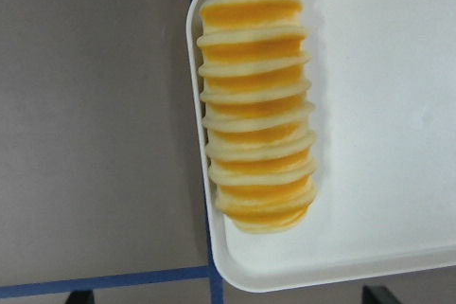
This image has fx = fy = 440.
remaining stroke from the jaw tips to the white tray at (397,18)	132 mm
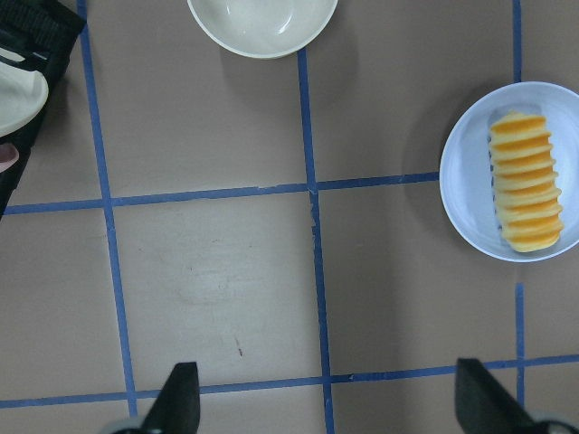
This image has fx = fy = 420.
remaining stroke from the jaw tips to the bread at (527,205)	298 mm
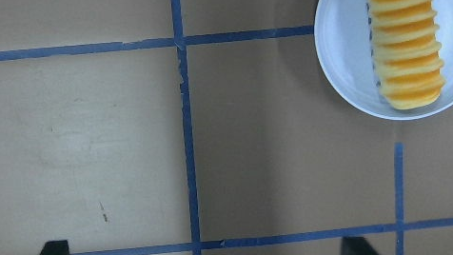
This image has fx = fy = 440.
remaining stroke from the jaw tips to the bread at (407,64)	299 mm
